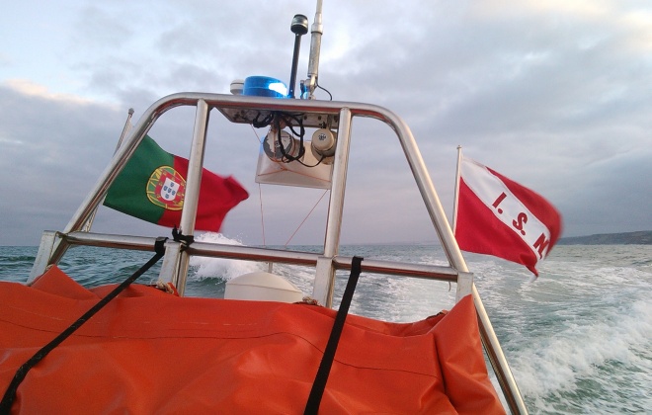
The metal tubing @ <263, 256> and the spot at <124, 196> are 3.5 feet apart.
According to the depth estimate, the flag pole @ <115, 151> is 6.8 feet from the camera.
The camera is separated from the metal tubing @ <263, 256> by 6.0 feet.
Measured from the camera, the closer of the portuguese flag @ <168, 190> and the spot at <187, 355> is the spot at <187, 355>.
